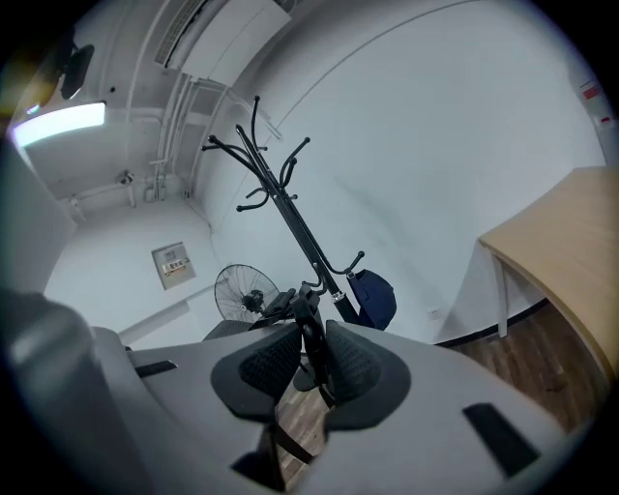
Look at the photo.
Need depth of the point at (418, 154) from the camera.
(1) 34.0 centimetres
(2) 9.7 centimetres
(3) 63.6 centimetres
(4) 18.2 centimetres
3
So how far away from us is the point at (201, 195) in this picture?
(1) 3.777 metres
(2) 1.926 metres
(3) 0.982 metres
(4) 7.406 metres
2
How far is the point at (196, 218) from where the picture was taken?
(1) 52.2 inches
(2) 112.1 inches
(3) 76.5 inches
3
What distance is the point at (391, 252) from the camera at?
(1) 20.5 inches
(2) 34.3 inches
2
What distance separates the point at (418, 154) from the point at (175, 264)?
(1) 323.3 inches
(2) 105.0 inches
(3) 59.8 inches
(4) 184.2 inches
2
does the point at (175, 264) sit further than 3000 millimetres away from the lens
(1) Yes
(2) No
2
